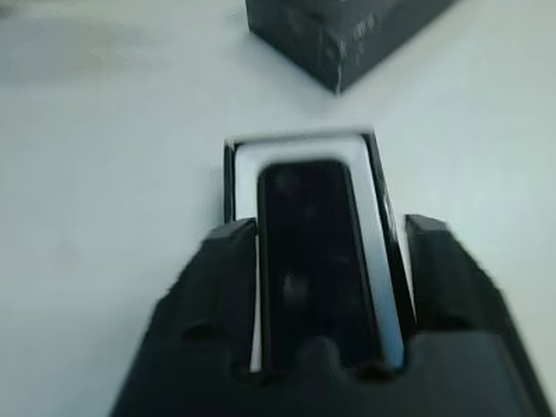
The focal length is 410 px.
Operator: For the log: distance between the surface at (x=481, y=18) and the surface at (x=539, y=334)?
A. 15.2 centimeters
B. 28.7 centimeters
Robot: A
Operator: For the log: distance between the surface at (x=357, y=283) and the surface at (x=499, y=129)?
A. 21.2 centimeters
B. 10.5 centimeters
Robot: B
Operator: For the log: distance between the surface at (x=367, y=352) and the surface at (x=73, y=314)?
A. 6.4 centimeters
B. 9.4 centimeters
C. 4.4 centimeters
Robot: B
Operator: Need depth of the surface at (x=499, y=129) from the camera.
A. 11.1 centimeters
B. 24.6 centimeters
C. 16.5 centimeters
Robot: C
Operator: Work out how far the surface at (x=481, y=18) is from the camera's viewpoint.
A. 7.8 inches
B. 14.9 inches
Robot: A
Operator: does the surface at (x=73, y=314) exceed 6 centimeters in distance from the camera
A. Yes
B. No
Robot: A
